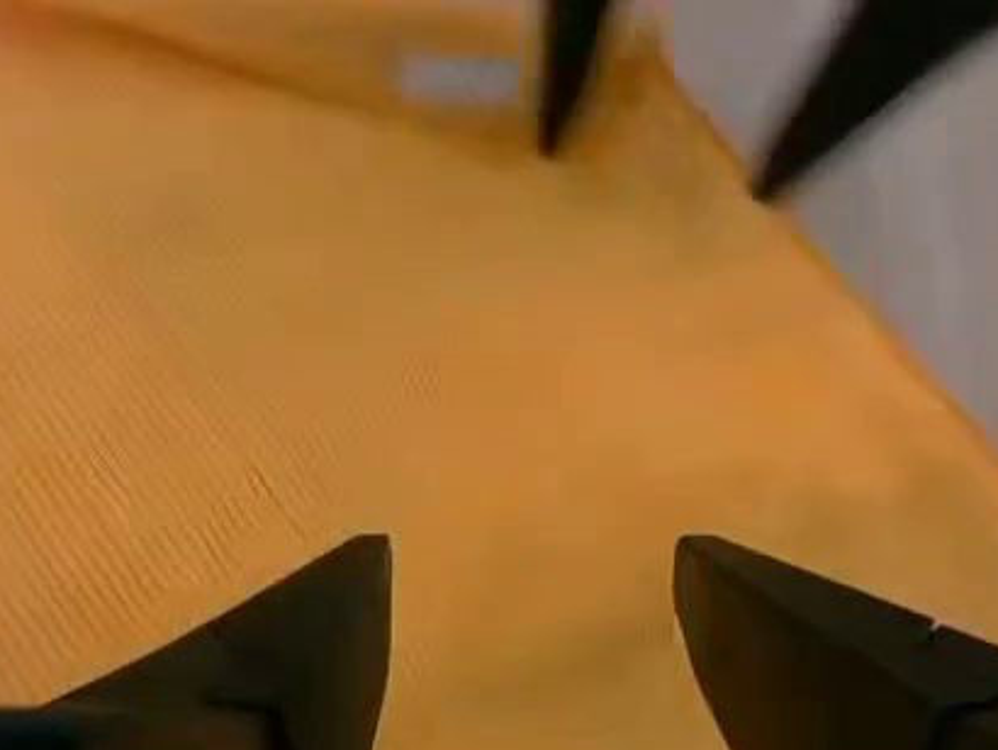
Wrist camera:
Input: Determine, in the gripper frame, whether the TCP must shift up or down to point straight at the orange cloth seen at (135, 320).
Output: The gripper should go up.
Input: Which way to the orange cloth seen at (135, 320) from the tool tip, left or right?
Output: My answer: left.
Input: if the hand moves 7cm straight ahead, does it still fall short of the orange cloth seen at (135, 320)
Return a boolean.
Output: false
